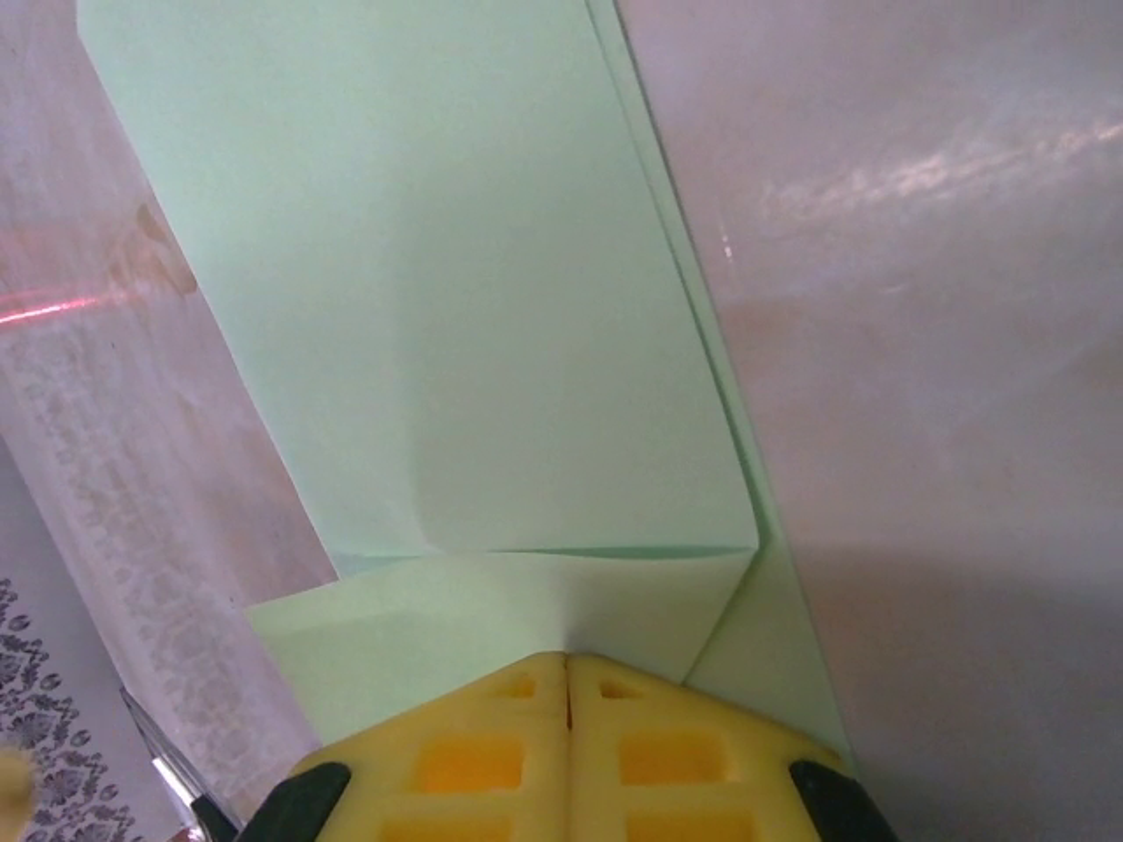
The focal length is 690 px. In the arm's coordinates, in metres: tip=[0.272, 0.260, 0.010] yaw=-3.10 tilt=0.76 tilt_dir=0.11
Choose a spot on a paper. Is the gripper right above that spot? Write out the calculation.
Paper: pixel (369, 648)
Spot straight below the gripper: (576, 680)
Error right in the picture ≈ -0.049 m
Error up in the picture ≈ -0.025 m (as if seen from straight overhead; perspective puts the point's pixel above the landing spot)
Picture right, in the arm's axes = (cos(yaw), sin(yaw)) = (cos(-3.10), sin(-3.10)) = (-0.999, -0.042)
Picture up, in the arm's axes = (-sin(yaw), cos(yaw)) = (0.042, -0.999)
Move = error right · picture right + error up · picture up = -0.049 · (-0.999, -0.042) + (-0.025) · (0.042, -0.999) = (0.048, 0.027) m
Target = tip + move = (0.272, 0.260) + (0.048, 0.027) = (0.320, 0.287) m
Length of the move = √(0.048² + 0.027²) = 0.055 m
Lined up (within 0.02 m)? 0.055 ≥ 0.02, so no
